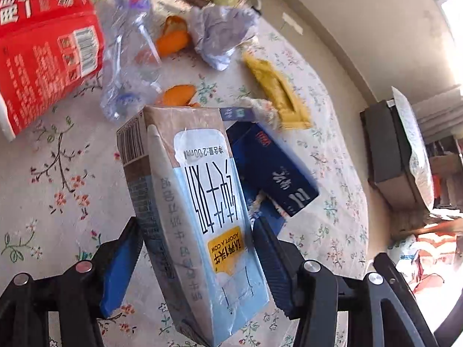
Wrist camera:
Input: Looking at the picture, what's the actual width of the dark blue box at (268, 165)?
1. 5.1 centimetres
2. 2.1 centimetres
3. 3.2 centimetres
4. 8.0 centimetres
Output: 1
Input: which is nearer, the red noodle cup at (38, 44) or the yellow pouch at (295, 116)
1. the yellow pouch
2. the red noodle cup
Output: 2
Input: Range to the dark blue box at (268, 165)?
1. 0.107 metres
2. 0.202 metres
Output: 2
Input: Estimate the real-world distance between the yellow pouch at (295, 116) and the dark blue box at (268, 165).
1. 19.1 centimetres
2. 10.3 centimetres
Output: 2
